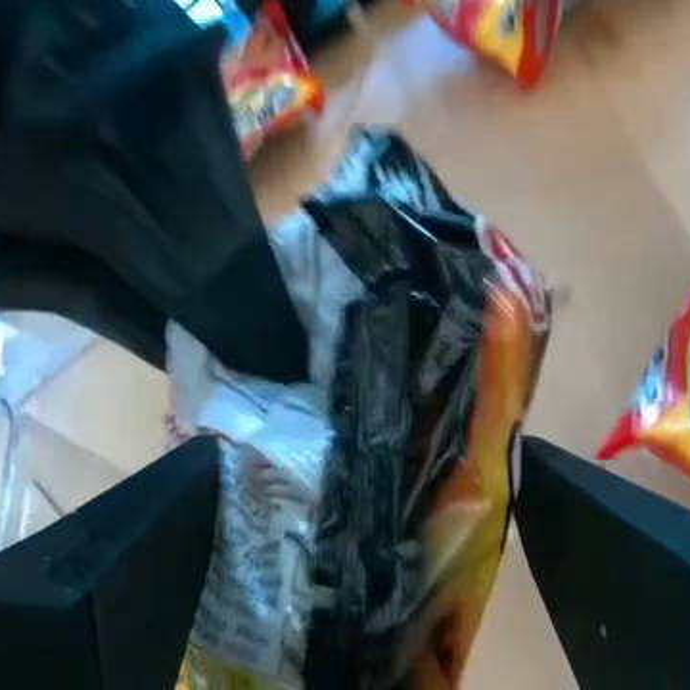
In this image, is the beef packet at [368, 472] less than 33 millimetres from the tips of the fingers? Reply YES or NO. YES
